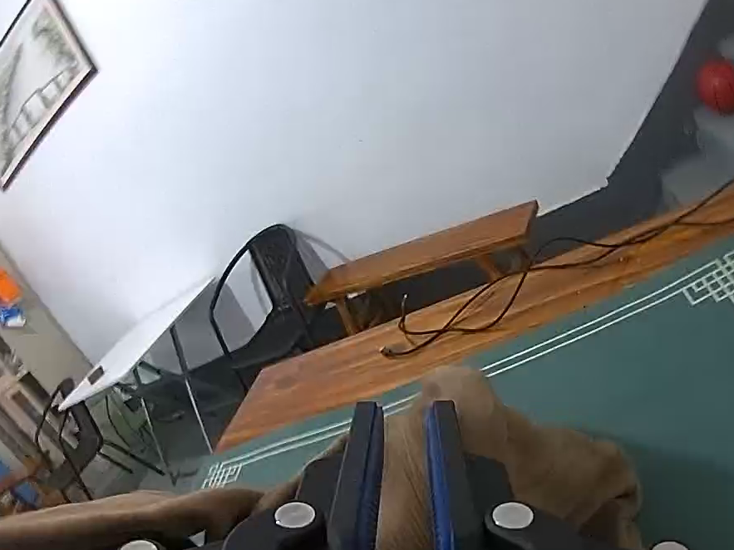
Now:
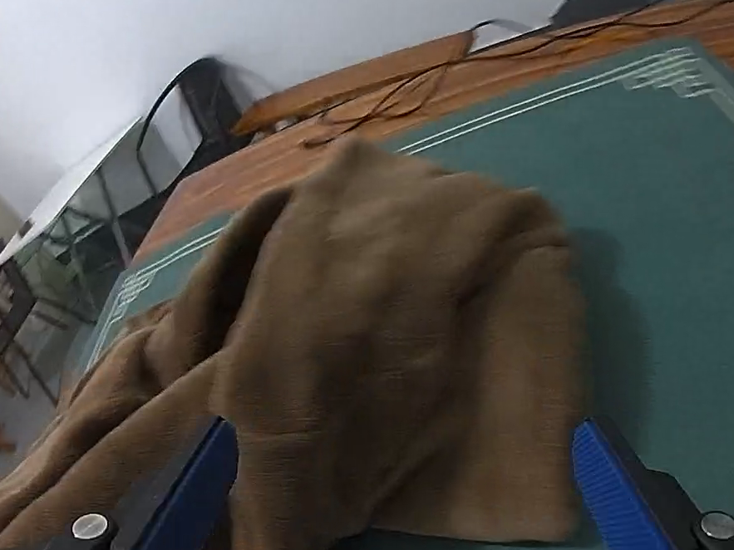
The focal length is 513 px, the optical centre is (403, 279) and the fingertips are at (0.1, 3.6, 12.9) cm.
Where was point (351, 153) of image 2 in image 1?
[442, 393]
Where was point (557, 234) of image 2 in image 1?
[624, 481]
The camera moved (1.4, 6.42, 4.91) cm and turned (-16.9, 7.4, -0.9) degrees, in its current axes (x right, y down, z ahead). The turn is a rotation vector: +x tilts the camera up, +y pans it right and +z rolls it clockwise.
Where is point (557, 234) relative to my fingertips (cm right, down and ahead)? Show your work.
Same point in image 1: (624, 481)
Lens distortion: too large to triangulate
Depth: about 27.2 cm
Right of the camera: about 8.4 cm
Down from the camera: about -2.4 cm
Offset = (right, down, depth) - fingertips = (8.4, -2.4, 27.2) - (0.1, 3.6, 12.9) = (8.3, -6.0, 14.3) cm
Would closing now pinch that exact spot? no
